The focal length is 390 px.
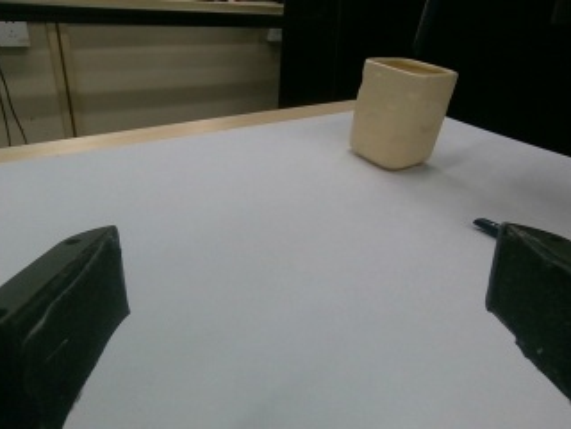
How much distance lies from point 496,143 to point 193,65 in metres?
1.318

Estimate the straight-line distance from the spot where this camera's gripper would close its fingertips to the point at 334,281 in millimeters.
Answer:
165

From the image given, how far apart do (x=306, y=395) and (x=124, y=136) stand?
421 mm

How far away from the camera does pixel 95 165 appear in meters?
0.373

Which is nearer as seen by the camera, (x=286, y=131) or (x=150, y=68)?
(x=286, y=131)

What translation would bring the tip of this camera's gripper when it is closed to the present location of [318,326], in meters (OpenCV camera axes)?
(0.015, 0.060, 0.120)

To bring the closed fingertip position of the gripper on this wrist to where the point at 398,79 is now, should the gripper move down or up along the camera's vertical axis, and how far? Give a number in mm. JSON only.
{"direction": "up", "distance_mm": 145}

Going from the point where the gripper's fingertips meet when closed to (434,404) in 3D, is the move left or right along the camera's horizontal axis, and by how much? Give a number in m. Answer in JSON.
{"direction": "right", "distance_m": 0.071}

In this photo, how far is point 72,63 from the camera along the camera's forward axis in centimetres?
128.6

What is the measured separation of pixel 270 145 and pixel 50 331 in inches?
16.57

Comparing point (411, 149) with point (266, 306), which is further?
point (411, 149)

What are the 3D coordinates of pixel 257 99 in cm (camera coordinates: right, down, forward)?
(-13.7, -56.0, 188.2)

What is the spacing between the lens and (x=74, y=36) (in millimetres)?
1253

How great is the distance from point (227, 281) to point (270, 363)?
0.069 metres

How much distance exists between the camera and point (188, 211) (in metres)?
0.324

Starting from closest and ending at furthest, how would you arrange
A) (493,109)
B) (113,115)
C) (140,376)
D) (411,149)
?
(140,376)
(411,149)
(493,109)
(113,115)

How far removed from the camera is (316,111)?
684 millimetres

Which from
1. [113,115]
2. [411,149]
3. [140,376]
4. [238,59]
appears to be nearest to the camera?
[140,376]

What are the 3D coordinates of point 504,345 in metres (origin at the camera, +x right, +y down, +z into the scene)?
(0.133, 0.080, 0.240)

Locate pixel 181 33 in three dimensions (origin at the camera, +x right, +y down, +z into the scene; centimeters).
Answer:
(-40.8, -70.5, 148.6)

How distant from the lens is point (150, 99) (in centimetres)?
153.2

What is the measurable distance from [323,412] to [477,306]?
0.142 metres

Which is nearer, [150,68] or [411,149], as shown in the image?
[411,149]

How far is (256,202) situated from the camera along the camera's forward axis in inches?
13.75

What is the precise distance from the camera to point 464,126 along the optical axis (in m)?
0.643

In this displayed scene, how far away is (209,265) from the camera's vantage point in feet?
0.877

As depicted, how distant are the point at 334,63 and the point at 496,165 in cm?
108.6
